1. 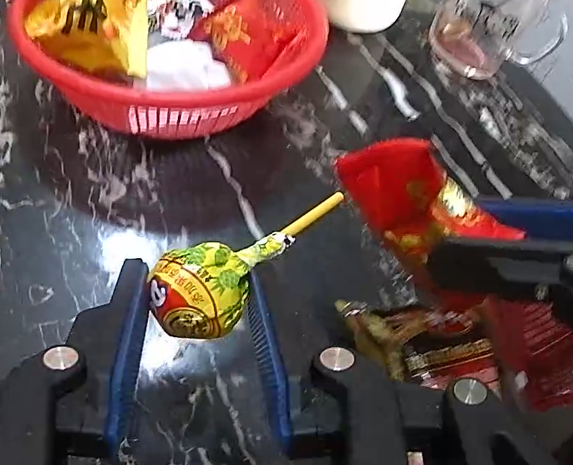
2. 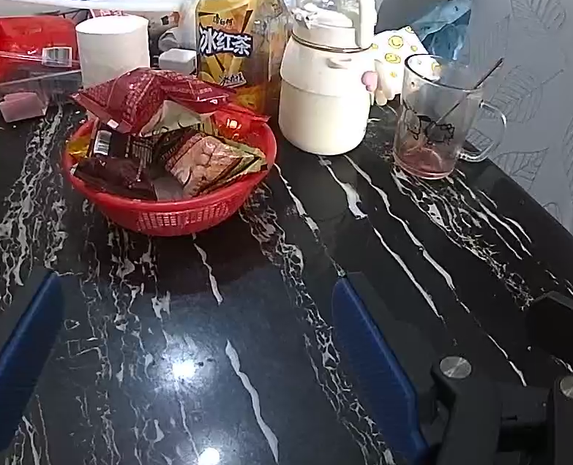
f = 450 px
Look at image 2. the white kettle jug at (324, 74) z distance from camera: 398 mm
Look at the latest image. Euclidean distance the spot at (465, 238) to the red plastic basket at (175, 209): 260 mm
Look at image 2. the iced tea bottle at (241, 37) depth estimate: 439 mm
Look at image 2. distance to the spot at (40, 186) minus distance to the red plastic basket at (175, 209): 87 mm
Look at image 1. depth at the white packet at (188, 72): 227 mm
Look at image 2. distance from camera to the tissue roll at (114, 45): 378 mm
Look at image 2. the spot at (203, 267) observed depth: 341 mm
